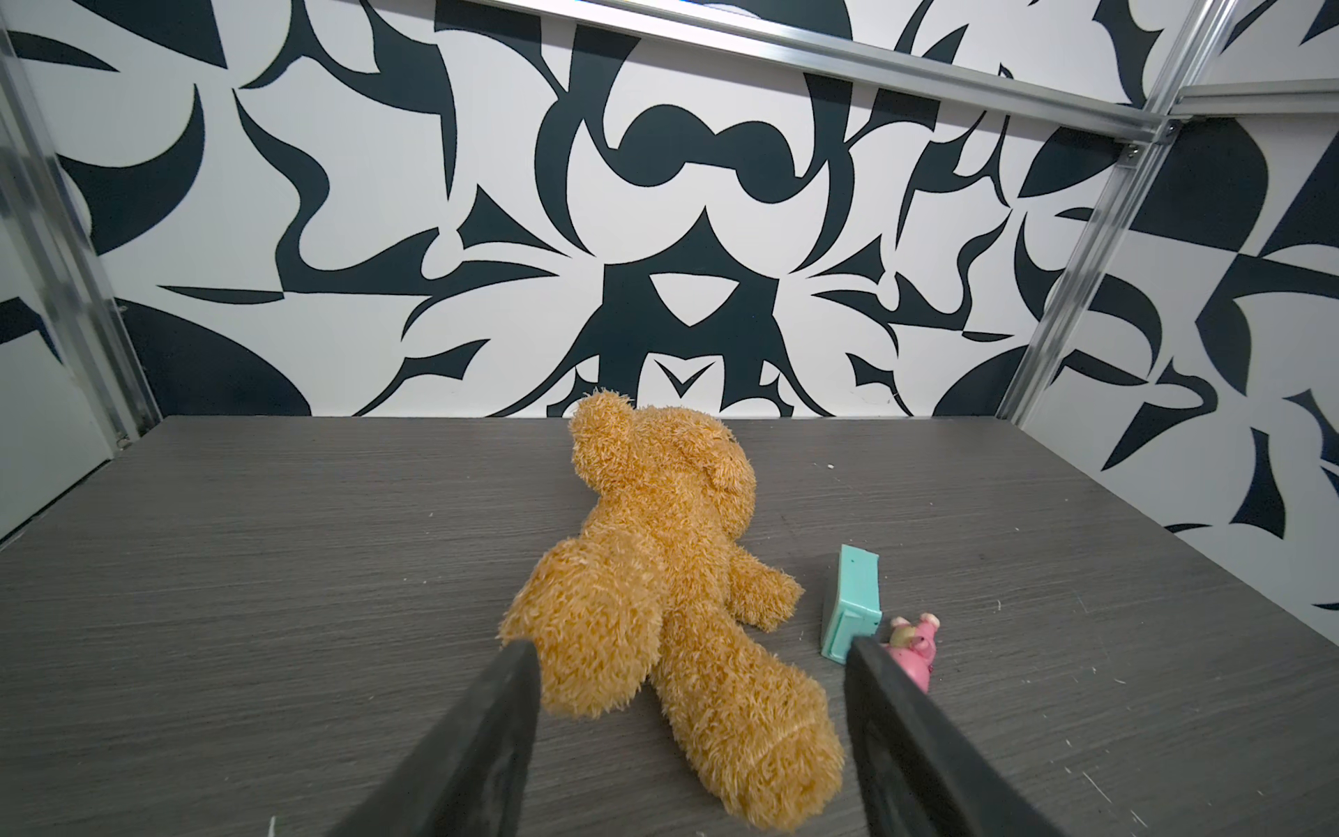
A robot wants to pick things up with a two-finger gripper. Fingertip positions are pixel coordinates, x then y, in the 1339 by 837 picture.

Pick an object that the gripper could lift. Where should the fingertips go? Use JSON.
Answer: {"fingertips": [[806, 595], [886, 616]]}

